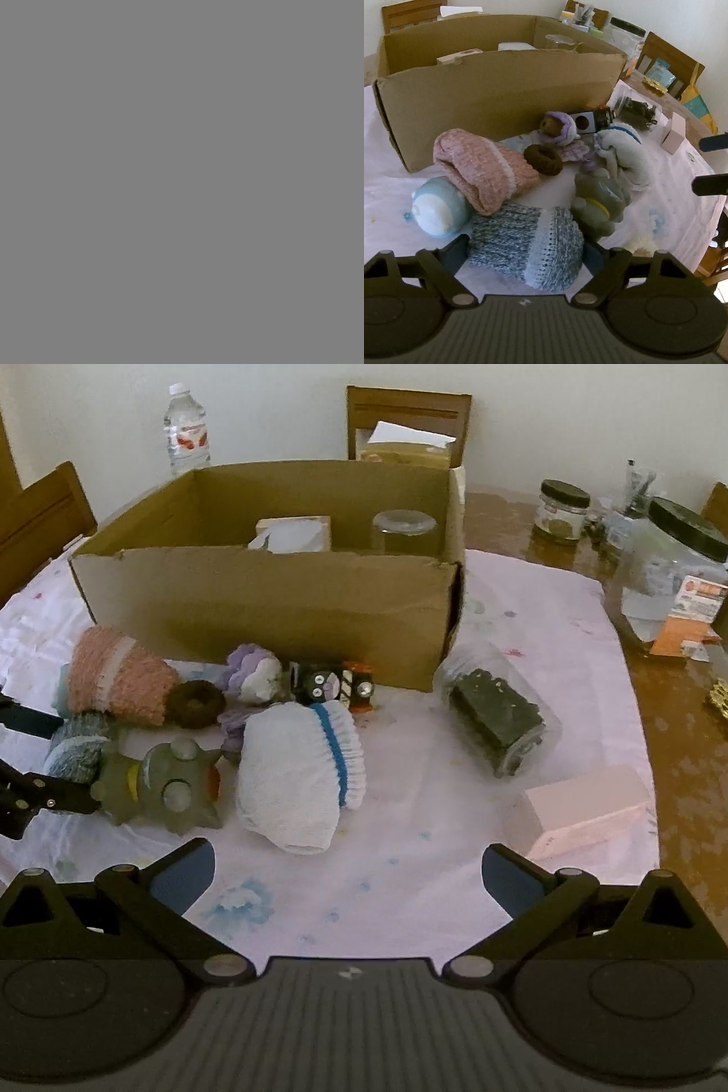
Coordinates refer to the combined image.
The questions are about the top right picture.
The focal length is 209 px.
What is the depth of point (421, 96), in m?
0.13
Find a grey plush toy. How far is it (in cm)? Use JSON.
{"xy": [597, 199], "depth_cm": 16.0}
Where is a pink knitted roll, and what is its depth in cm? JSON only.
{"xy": [482, 171], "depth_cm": 13.0}
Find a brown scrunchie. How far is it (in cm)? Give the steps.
Location: (544, 158)
Edge pixels: (530, 145), (558, 173)
Size in the image = √((558 - 530)² + (173 - 145)²) = 40 px
True size ≈ 4.0 cm
Depth = focal length · true size / size in the image = 209 · 4.0 / 40 = 20.9 cm
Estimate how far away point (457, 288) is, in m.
0.07
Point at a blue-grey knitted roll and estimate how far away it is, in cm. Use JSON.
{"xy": [524, 249], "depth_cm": 12.7}
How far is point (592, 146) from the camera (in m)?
0.22
